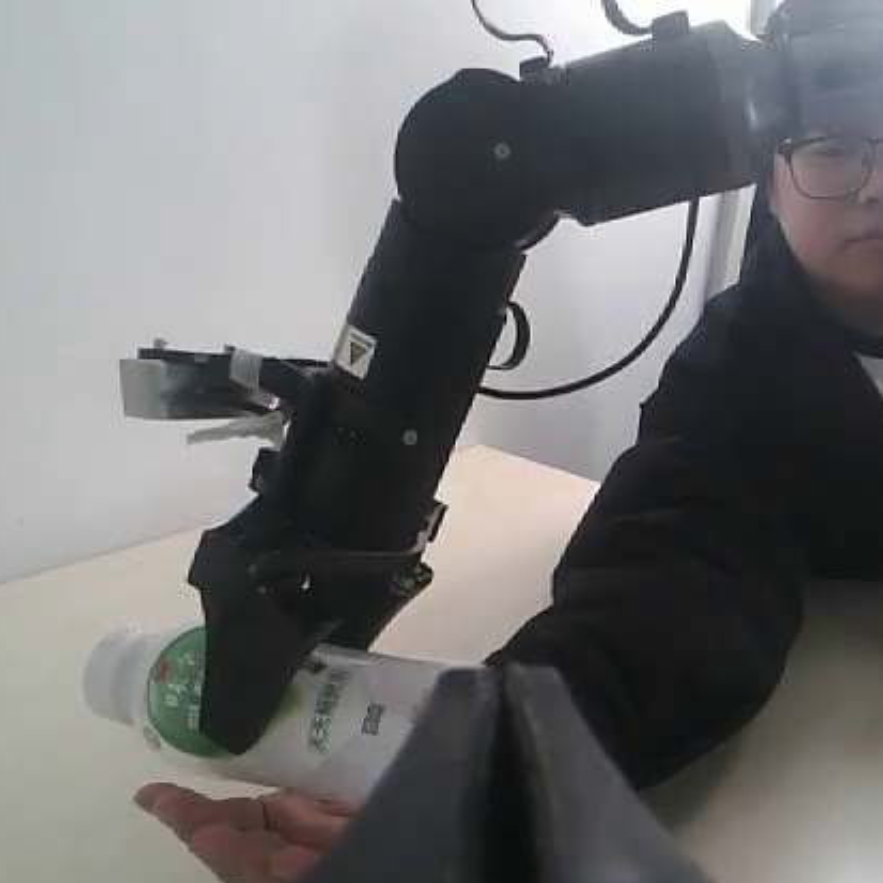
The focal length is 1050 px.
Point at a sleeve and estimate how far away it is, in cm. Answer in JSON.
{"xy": [670, 625], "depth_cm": 56.5}
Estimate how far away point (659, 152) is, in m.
0.37
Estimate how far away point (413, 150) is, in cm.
37.4
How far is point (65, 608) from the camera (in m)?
0.73
